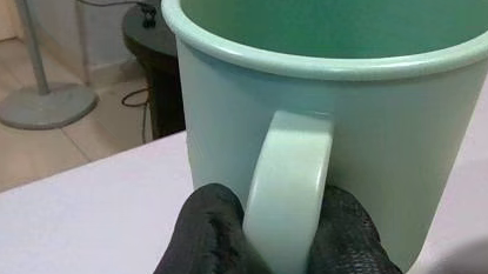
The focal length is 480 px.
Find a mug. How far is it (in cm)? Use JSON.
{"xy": [338, 94], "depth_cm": 8.1}
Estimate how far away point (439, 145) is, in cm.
9.9
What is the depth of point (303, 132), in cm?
8.0
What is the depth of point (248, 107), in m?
0.089
